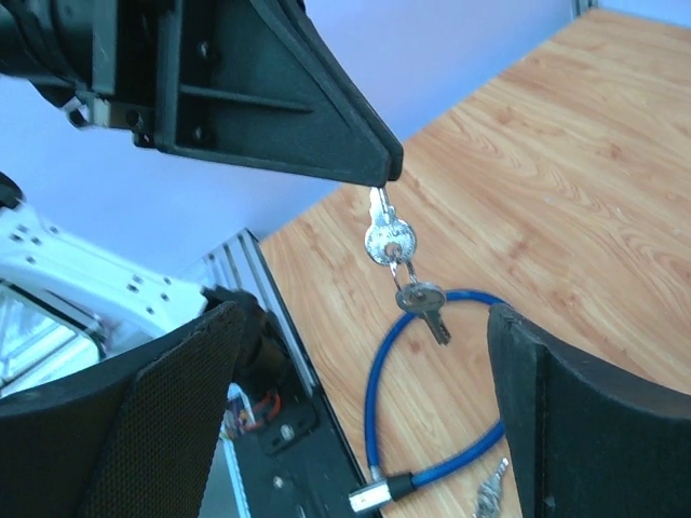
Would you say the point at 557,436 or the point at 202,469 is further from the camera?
the point at 202,469

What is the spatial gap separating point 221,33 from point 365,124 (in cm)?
6.4

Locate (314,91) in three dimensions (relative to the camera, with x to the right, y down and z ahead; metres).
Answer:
(-0.010, -0.059, 0.164)

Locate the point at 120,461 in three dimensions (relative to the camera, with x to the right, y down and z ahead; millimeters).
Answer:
(-40, 36, 86)

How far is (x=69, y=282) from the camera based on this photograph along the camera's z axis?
43.7cm

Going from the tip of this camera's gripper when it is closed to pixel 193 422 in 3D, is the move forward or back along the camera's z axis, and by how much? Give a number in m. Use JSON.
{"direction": "back", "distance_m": 0.032}

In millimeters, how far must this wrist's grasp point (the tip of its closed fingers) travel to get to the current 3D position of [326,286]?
499

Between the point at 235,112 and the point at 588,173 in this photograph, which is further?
the point at 588,173

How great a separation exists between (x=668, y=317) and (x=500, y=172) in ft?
0.961

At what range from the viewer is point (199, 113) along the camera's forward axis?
17.7cm

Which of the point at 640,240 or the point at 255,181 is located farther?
the point at 255,181

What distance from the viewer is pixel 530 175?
597mm

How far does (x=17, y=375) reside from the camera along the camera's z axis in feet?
2.842

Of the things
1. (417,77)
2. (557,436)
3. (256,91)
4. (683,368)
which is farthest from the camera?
(417,77)

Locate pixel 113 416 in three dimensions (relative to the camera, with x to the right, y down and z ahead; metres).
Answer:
(-0.040, 0.027, 0.083)

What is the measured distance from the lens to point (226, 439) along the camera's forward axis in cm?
56.1

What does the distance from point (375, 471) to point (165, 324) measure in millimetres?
244

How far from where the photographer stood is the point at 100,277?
450mm

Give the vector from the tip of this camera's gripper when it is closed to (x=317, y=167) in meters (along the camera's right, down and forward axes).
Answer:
(-0.016, -0.052, 0.021)

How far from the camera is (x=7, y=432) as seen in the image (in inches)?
2.40

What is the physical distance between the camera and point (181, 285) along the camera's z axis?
48.4cm

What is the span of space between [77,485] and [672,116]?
0.690m

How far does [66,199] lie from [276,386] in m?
0.411

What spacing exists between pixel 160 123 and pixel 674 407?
174mm

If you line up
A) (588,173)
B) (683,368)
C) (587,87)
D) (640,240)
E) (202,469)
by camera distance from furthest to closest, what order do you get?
(587,87) > (588,173) > (640,240) > (683,368) > (202,469)

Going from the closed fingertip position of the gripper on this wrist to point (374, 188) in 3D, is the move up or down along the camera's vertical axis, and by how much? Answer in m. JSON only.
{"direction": "up", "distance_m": 0.045}

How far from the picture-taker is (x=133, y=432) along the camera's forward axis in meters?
0.090
